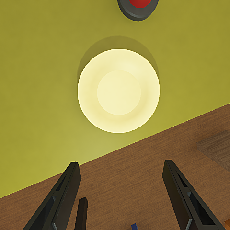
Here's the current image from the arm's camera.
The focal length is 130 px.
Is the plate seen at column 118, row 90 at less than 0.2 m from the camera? No
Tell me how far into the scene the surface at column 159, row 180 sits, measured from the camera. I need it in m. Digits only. 1.578
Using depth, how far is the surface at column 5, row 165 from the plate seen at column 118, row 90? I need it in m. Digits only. 0.342
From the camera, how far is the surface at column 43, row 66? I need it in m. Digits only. 0.296
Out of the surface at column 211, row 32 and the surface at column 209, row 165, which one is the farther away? surface at column 209, row 165
